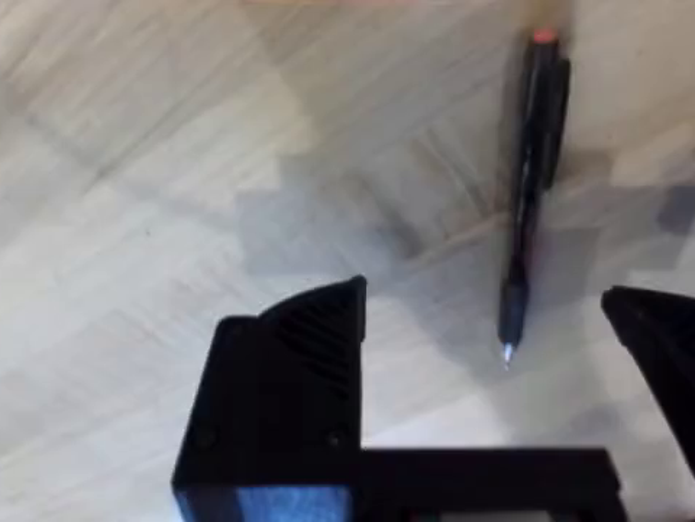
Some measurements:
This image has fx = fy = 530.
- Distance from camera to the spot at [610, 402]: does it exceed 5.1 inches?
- yes
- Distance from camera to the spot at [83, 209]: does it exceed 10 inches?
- no
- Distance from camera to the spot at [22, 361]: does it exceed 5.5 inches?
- yes
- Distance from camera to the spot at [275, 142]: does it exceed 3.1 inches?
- yes
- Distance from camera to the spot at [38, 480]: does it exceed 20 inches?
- no
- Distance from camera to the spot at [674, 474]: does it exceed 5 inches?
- yes
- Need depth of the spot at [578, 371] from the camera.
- ~10.1 inches
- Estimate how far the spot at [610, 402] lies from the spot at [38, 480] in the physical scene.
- ~12.4 inches
